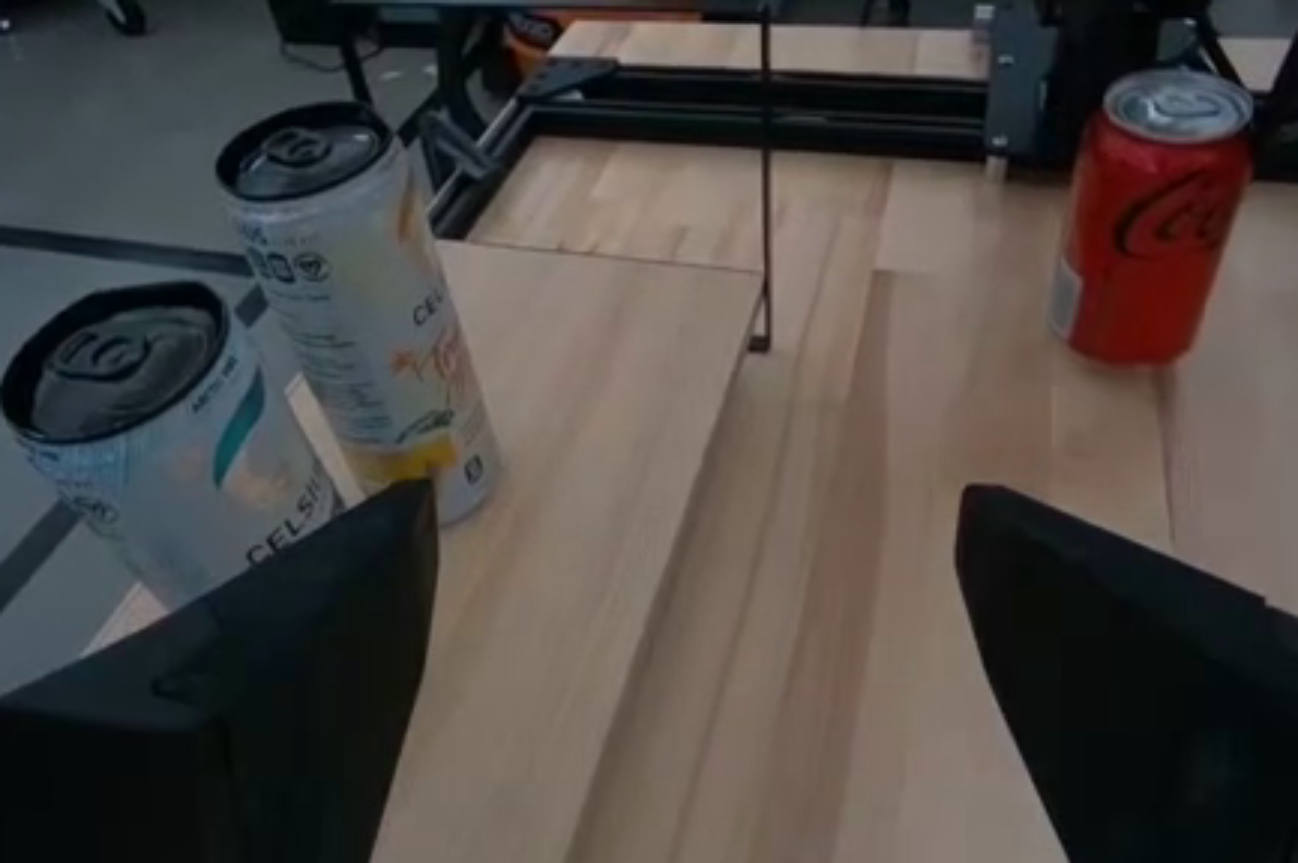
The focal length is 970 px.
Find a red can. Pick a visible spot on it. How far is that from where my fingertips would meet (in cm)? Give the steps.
Where the fingertips would meet: pixel (726, 539), depth ≈ 11.0 cm
Red can: pixel (1164, 163), depth ≈ 37.7 cm
Forward = object depth − fingertip depth = 37.7 − 11.0 = 26.7 cm
Right of the fingertips ≈ 19.7 cm
Down from the fingertips ≈ -10.0 cm
Distance = √(forward² + right² + down²) = √(26.7² + 19.7² + (-10.0)²) = 34.7 cm
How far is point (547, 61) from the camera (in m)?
0.74
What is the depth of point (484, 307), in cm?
47.8
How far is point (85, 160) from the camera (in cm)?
267.0
